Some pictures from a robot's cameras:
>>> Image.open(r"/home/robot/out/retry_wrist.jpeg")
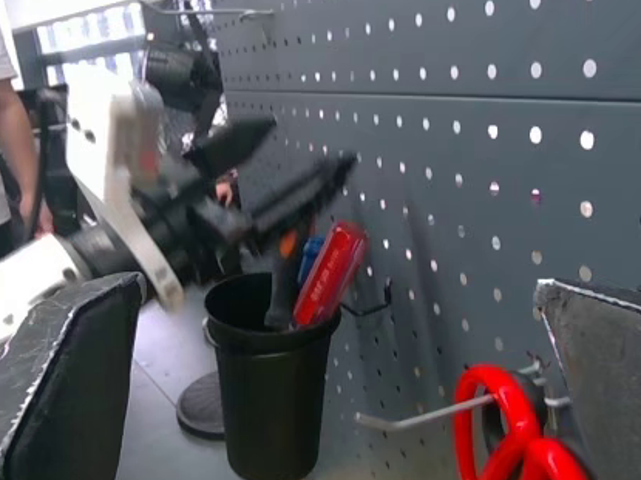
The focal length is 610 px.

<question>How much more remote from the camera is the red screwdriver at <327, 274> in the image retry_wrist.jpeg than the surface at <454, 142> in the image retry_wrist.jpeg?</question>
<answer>7.0 centimeters.</answer>
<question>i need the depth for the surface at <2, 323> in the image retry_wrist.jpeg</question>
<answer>26.3 centimeters.</answer>
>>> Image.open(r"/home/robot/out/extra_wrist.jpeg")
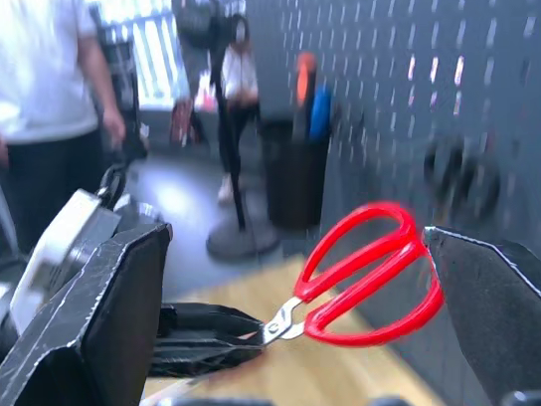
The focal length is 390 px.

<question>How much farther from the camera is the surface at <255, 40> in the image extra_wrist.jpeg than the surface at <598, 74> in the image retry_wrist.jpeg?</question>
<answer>36.4 centimeters.</answer>
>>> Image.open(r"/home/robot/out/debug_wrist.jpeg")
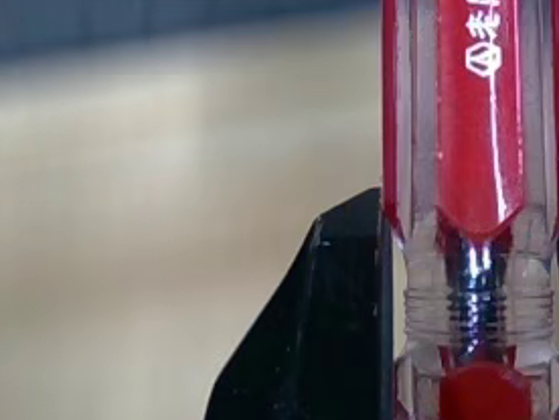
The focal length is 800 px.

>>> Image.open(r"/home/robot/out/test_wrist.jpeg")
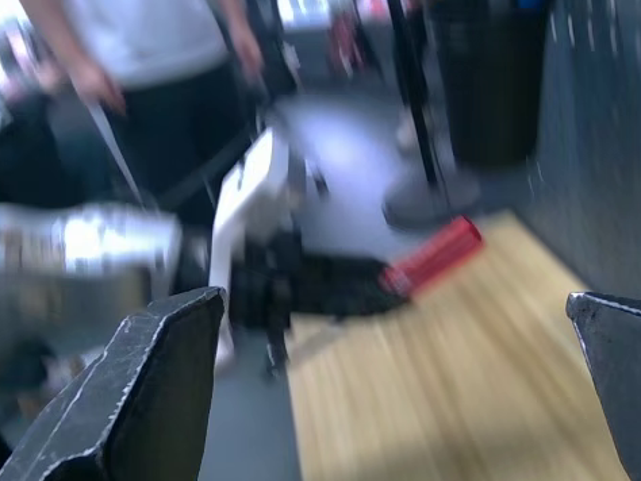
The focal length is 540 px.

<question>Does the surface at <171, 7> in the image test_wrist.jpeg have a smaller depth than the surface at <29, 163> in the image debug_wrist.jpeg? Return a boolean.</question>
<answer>False</answer>
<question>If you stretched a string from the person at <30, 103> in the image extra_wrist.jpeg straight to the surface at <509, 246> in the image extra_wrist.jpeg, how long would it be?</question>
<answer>132.8 centimeters.</answer>
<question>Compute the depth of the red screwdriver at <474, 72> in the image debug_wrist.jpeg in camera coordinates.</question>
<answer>8.7 centimeters.</answer>
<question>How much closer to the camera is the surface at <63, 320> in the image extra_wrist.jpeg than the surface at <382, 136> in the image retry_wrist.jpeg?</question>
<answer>27.0 centimeters.</answer>
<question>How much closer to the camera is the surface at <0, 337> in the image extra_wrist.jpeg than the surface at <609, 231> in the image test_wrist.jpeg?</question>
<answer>17.1 centimeters.</answer>
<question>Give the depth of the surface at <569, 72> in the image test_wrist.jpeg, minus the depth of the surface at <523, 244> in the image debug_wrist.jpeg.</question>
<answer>29.0 centimeters.</answer>
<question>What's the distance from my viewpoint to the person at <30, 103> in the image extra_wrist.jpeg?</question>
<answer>113.0 centimeters.</answer>
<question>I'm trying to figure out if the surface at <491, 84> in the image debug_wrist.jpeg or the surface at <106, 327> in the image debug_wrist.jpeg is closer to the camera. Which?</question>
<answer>The surface at <491, 84> in the image debug_wrist.jpeg.</answer>
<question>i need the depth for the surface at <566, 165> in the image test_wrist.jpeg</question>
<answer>43.1 centimeters.</answer>
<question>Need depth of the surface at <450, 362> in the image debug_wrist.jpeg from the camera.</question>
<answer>8.7 centimeters.</answer>
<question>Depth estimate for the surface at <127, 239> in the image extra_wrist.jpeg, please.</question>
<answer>8.6 centimeters.</answer>
